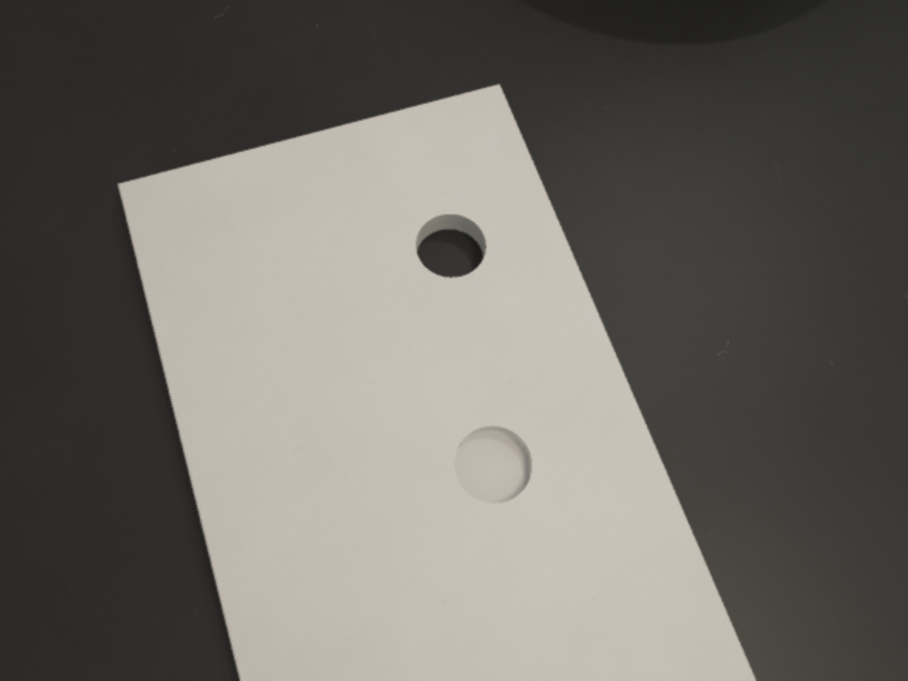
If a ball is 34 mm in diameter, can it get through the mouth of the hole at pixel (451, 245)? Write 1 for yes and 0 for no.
0

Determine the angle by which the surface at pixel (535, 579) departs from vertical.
90°

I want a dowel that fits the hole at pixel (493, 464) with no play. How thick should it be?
24 mm

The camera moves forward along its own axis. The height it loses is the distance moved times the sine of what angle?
70°

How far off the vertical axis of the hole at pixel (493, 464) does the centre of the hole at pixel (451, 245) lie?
76 mm

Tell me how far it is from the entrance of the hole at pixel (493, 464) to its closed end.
5 mm

